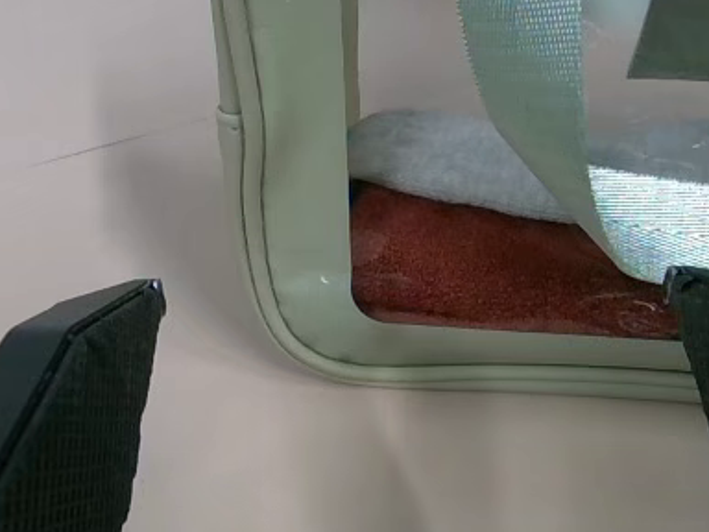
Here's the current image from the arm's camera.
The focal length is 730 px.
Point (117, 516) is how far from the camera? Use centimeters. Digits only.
7.9
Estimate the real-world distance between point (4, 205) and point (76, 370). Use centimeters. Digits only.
21.6
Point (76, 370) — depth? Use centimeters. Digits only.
7.3
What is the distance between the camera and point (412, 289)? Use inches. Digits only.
7.9
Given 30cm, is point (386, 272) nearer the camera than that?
Yes
